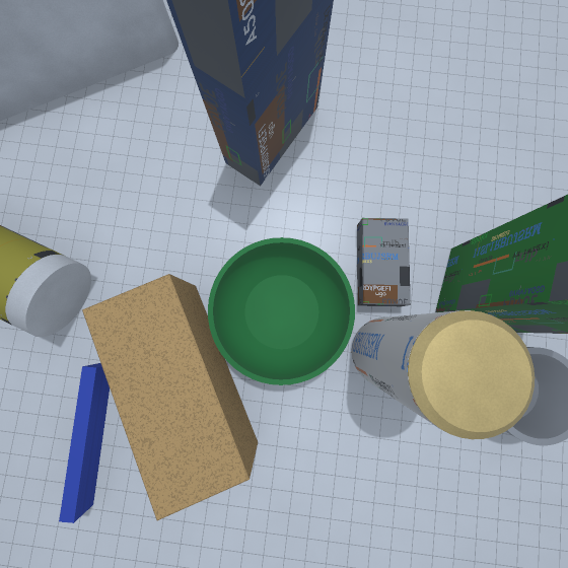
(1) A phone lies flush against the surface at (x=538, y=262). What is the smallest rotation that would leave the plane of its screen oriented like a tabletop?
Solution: ~90 deg
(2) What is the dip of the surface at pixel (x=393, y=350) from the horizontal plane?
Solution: ~90 deg
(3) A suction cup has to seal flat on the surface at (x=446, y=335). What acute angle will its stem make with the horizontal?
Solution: ~89 deg
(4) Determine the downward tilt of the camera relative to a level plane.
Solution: ~83 deg
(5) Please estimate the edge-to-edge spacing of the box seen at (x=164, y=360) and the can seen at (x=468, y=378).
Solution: ~9.1 cm
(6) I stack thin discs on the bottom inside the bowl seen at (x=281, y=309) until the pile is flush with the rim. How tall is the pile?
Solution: ~3.7 cm
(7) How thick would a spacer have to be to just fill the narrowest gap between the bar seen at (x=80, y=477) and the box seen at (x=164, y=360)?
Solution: ~2.6 cm
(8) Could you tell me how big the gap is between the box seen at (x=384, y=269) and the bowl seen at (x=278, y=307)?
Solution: ~1.3 cm
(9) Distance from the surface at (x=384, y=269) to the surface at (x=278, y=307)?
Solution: ~8.7 cm
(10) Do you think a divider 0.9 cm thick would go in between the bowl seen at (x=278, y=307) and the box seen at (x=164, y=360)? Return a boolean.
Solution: false
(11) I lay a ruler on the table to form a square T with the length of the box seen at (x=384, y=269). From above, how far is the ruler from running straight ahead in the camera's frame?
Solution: ~89 deg
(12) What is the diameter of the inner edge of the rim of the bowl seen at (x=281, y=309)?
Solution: ~9.4 cm
